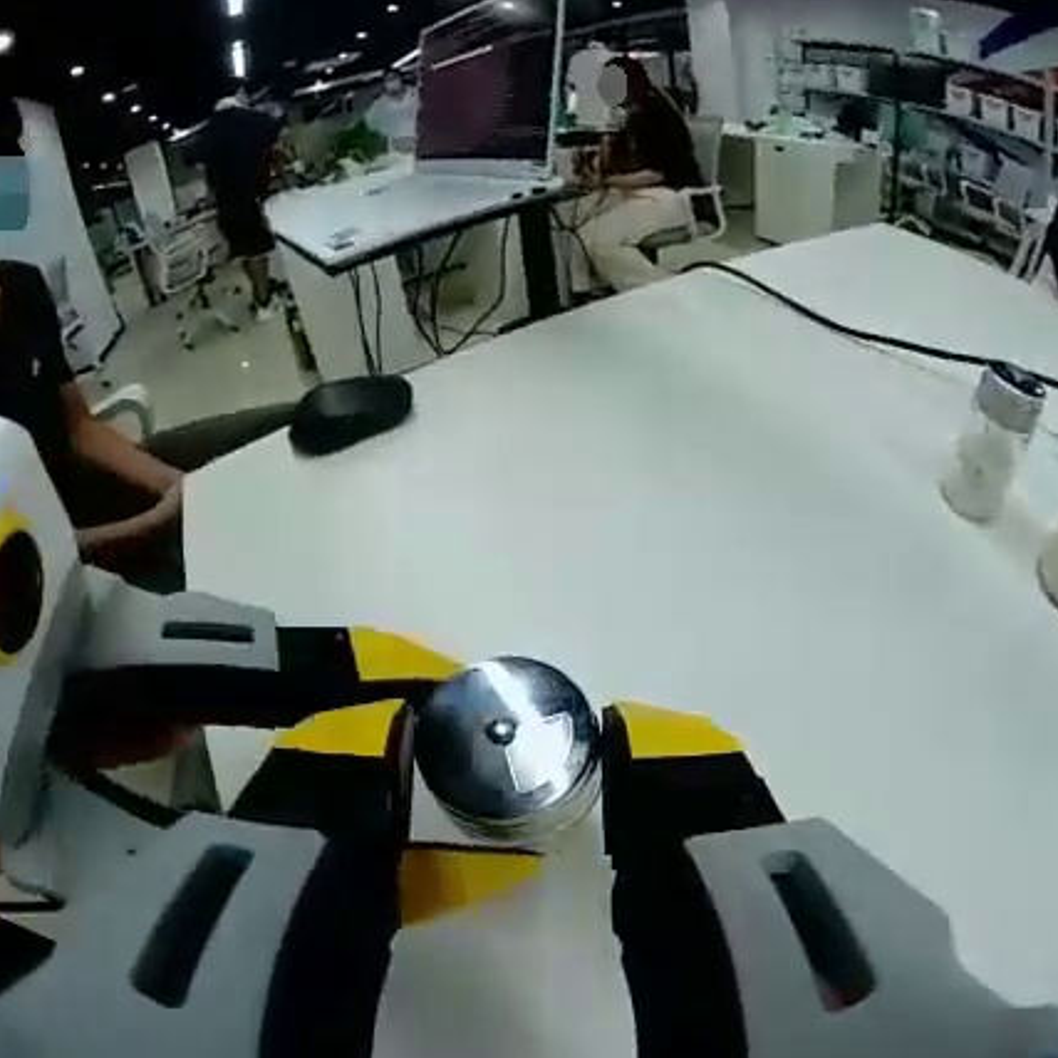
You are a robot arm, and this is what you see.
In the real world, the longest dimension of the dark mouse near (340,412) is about 3.9 in.
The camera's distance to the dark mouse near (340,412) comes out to 14.5 in.
